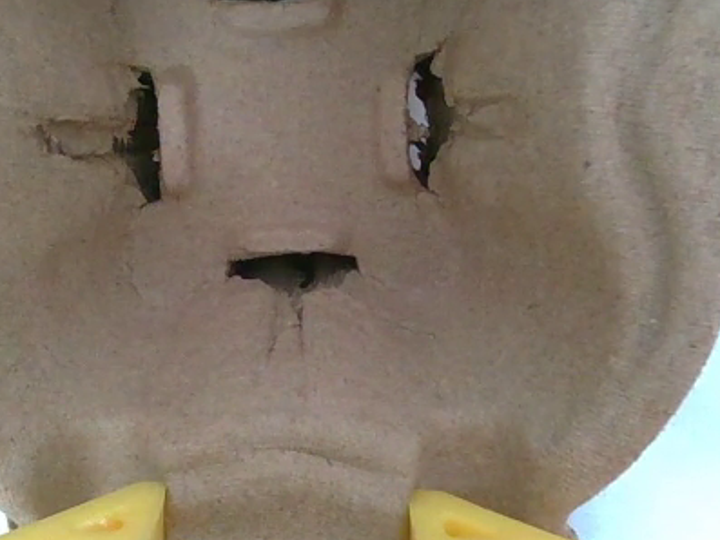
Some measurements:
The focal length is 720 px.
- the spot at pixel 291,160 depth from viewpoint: 11.6 centimeters
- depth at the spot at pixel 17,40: 9.1 centimeters
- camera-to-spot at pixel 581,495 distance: 9.3 centimeters
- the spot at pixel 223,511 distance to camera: 8.3 centimeters
